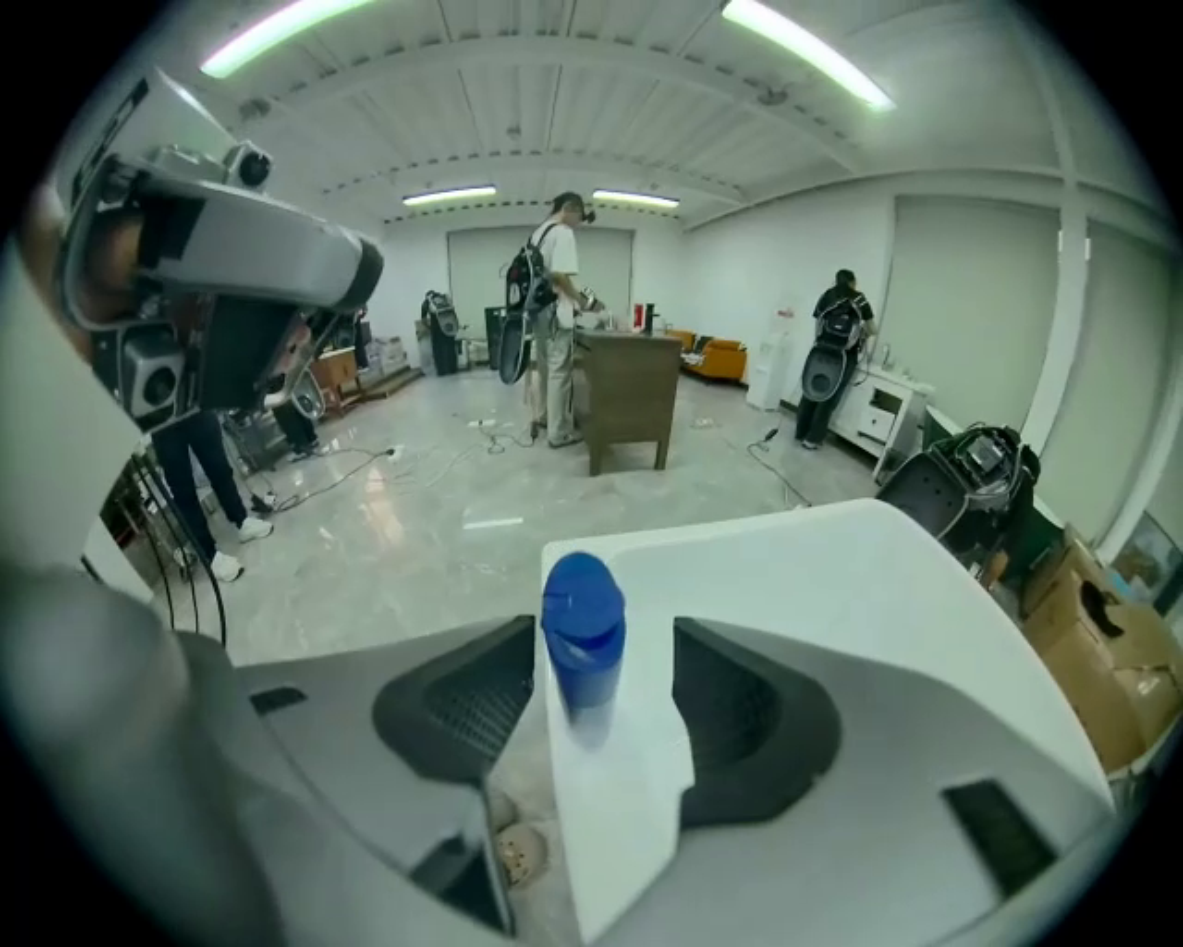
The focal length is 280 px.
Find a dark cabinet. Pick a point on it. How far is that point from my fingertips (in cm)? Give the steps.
Where the fingertips would meet: at (575, 611), depth ≈ 10.7 cm
Dark cabinet: at (629, 398), depth ≈ 143.0 cm
Ahead = object depth − fingertip depth = 143.0 − 10.7 = 132.3 cm
Right of the fingertips ≈ 19.8 cm
Down from the fingertips ≈ -47.9 cm
Total distance = √(ahead² + right² + down²) = √(132.3² + 19.8² + (-47.9)²) = 142.1 cm
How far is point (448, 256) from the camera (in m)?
4.002
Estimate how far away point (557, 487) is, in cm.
158.4
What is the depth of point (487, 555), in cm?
114.8
